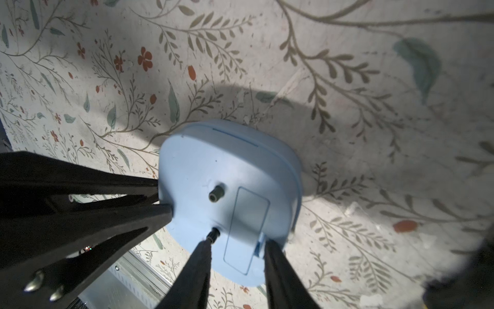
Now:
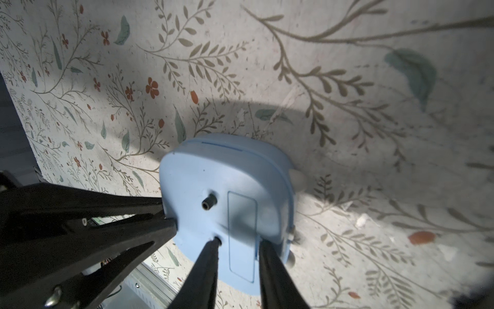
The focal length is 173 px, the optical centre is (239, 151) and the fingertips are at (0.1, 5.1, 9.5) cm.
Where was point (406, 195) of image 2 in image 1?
[396, 185]
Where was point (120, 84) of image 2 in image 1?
[109, 52]
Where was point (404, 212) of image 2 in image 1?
[392, 202]
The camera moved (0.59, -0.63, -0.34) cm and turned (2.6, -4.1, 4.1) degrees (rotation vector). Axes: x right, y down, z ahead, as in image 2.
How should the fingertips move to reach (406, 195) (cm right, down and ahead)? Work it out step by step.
Match in image 1: (396, 185)
Lens distortion: small
With the camera's turn undone = (396, 185) rotated by (-2.6, 4.1, -4.1) degrees = (424, 183)
Disparity in x = 424 - 406 = 18 px
Pixels from centre = 424 - 239 = 185 px
Depth = (focal length · move right - pixels from centre · move ahead) / disparity = (173 · 0.59 - 185 · (-0.34)) / 18 = (102.07 - (-62.9)) / 18 = 164.97 / 18 = 9.2 cm
Right of the camera = (x - centre x) · depth / focal length = (406 - 239) · 9.2 / 173 = 8.9 cm
Down from the camera = (y - centre y) · depth / focal length = (195 - 151) · 9.2 / 173 = 2.3 cm
Offset = (right, down, depth) - fingertips = (8.9, 2.3, 9.2) - (0.1, 5.1, 9.5) = (8.8, -2.8, -0.3) cm
Would closing now pinch that exact spot? no
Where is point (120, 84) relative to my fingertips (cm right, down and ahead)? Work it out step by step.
Match in image 1: (109, 52)
Lens distortion: small
With the camera's turn undone = (109, 52) rotated by (-2.6, 4.1, -4.1) degrees = (124, 75)
Disparity in y = 75 - 84 = -9 px, too small to triangulate
Depth by eye ≈ 17.6 cm
Right of the camera ≈ -12.1 cm
Down from the camera ≈ -6.3 cm
Offset = (right, down, depth) - fingertips = (-12.1, -6.3, 17.6) - (0.1, 5.1, 9.5) = (-12.2, -11.4, 8.1) cm
Would closing now pinch that exact spot? no
